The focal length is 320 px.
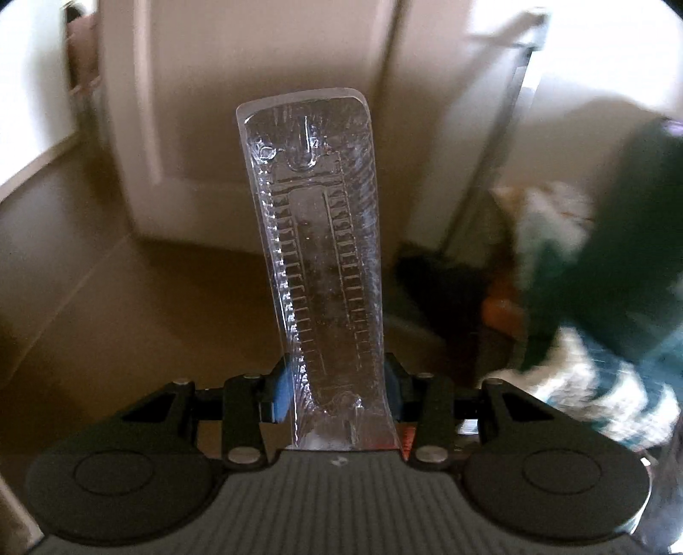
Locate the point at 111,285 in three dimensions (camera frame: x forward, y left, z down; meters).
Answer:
(0.778, 0.690, 0.018)

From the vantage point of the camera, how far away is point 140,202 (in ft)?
2.711

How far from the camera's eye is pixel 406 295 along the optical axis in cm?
87.7

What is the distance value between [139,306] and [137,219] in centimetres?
34.2

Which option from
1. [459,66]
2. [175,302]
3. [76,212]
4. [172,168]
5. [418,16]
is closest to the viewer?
[418,16]

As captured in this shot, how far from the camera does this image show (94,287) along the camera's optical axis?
2.491ft

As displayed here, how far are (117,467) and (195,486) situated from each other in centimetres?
1.9

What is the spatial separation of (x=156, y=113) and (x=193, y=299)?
497 millimetres

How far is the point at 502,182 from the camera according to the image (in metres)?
0.675

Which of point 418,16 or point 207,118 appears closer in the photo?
point 418,16

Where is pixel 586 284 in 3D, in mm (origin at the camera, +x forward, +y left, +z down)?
(366, -366, 7)

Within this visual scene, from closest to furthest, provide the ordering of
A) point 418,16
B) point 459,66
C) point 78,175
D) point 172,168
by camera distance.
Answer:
point 418,16 < point 459,66 < point 172,168 < point 78,175

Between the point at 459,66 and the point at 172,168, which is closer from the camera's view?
the point at 459,66

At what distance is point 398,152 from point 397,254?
291 millimetres

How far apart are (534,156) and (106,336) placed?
1.164m

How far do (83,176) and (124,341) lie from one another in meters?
1.099

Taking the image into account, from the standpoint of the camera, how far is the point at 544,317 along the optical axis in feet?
1.430

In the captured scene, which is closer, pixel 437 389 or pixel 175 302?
pixel 437 389

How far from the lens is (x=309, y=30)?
44.6 cm

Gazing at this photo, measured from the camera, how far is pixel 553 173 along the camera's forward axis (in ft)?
1.970

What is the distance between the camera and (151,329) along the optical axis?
71.6 centimetres

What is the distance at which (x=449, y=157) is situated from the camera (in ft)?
2.273

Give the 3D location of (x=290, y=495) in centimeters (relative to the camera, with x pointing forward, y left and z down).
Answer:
(4.8, 0.9, 3.9)
